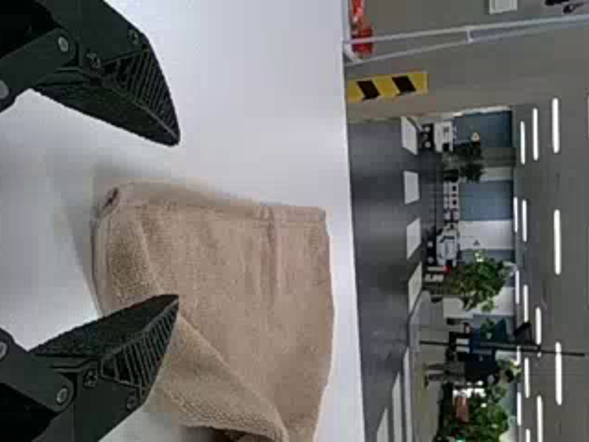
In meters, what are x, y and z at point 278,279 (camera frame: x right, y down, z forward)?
(-0.014, 0.053, 0.371)

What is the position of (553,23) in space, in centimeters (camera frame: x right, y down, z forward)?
(114.9, -88.2, 166.7)

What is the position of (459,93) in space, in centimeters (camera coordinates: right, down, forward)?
(88.1, -68.5, 205.8)

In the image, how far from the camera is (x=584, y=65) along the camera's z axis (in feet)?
5.52

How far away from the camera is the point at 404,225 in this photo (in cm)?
625.8

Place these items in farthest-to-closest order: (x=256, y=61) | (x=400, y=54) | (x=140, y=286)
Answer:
(x=400, y=54) → (x=256, y=61) → (x=140, y=286)

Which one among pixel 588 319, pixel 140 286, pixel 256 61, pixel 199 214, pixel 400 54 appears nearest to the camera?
pixel 140 286

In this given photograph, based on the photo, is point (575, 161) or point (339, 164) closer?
point (339, 164)

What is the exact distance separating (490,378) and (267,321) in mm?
8454

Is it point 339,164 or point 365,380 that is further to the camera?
point 365,380

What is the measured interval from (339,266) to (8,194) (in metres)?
0.43

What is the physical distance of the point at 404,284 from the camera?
6097mm

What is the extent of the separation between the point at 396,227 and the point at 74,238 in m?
5.72

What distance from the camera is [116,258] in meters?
0.22

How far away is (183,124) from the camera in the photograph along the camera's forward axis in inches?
10.64

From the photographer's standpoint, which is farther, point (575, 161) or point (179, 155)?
point (575, 161)

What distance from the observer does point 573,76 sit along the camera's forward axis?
1843mm

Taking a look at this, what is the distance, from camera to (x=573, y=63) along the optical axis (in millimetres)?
1670

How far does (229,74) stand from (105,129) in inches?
5.10

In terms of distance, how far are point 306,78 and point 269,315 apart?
10.72 inches

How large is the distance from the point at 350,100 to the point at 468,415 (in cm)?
939.4

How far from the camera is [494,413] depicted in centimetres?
914.1

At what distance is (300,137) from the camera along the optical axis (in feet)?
1.45
